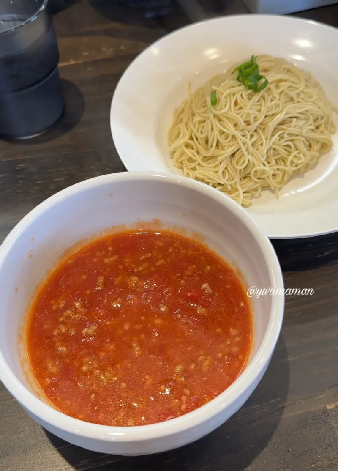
depth from camera for the chopped green onion at (250, 75)
Tell me briefly. The chopped green onion at (250, 75) sits about 51.9 cm away.
